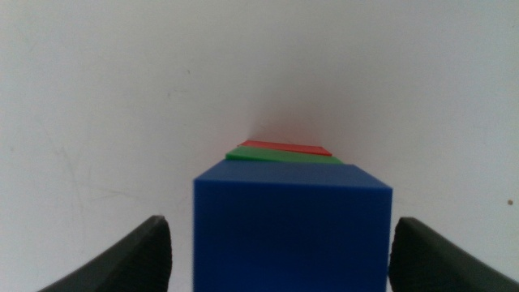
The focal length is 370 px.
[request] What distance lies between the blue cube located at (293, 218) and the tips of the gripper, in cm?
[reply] 2 centimetres.
